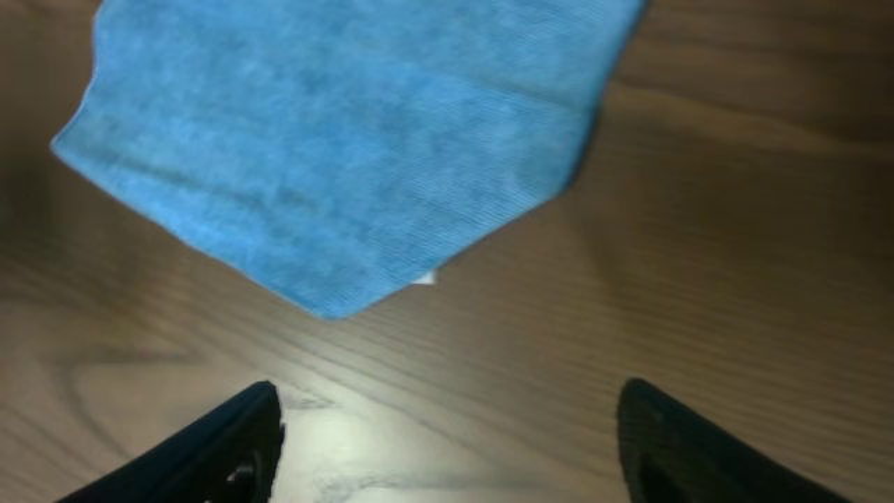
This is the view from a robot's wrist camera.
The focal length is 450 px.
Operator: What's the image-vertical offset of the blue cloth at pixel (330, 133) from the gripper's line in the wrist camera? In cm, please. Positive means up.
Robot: +2.5
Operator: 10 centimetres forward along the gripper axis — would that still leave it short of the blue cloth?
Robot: Yep.
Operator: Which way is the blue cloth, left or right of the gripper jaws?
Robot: left
